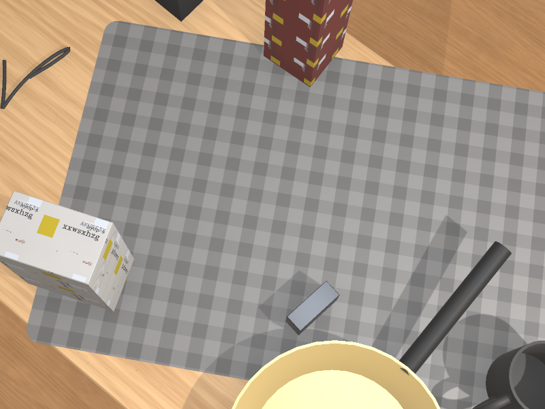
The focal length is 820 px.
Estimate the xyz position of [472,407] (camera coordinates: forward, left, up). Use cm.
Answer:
(90.0, -22.0, -22.3)

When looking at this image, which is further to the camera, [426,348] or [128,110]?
[128,110]

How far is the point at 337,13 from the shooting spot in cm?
89.6

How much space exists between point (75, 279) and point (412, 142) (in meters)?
0.442

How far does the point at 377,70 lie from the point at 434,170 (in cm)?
14.6

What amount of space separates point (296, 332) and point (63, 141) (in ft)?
1.180

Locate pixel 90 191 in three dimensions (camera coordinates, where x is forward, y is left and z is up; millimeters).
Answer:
(961, 214, 16)

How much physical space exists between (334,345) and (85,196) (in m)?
0.339

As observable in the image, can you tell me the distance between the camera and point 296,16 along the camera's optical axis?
879 millimetres

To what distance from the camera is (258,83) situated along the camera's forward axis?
1.008m

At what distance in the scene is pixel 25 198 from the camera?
31.32 inches

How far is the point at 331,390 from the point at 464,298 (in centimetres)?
17.6

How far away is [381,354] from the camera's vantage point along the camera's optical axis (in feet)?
2.852

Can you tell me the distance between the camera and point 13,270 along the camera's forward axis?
2.811 ft

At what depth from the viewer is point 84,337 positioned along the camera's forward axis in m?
0.911

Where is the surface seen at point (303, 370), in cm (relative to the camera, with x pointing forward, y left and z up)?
(89.6, -3.4, -18.2)

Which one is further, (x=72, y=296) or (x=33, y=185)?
(x=33, y=185)

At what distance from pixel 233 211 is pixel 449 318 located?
275 mm

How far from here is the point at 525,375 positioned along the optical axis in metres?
0.907

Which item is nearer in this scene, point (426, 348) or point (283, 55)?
point (426, 348)

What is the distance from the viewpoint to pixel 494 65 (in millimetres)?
1770
